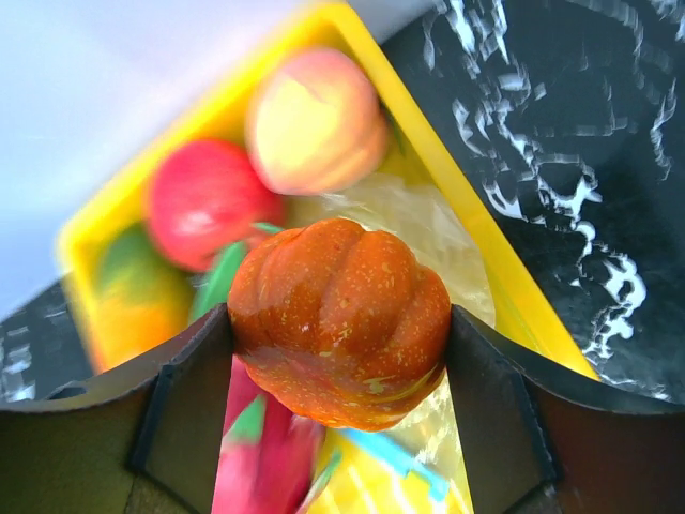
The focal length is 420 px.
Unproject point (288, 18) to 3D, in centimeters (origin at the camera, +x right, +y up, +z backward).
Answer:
(-3.3, 13.6, -23.2)

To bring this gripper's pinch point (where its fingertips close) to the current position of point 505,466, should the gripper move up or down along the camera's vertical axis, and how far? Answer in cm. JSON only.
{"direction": "down", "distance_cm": 2.6}

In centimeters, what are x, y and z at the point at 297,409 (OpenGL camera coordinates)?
(-1.7, -5.0, -14.2)

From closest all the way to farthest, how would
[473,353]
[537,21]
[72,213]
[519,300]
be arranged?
[473,353] → [519,300] → [537,21] → [72,213]

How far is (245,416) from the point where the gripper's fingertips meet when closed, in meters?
0.083

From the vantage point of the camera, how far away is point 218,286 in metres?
0.250

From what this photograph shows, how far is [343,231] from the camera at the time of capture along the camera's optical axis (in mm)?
130

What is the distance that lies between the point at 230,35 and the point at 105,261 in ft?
0.516

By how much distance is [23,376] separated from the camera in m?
0.388

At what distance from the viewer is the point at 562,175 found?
231 mm

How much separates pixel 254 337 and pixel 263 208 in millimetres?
125

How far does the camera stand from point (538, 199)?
0.234 m

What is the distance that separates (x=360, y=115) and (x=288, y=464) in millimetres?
173

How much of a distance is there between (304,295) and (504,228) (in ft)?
0.542

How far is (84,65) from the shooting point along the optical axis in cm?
20.3

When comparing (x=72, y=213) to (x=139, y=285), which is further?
(x=72, y=213)

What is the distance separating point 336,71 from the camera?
0.201 metres

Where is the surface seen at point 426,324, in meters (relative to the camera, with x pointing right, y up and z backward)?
(0.023, -0.019, -0.123)

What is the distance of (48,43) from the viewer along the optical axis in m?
0.185

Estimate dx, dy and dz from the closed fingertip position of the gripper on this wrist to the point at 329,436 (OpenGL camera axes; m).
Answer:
(-0.010, -0.093, -0.119)

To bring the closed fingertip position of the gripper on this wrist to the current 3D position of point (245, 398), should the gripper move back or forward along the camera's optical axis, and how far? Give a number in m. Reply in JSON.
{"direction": "forward", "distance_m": 0.052}

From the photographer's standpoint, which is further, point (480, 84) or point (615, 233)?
point (480, 84)

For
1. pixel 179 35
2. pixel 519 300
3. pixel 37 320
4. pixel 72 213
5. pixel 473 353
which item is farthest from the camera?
pixel 37 320

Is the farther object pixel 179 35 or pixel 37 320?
pixel 37 320

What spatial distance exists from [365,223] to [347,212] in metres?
0.013

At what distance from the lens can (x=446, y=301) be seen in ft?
0.433

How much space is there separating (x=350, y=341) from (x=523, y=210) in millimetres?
168
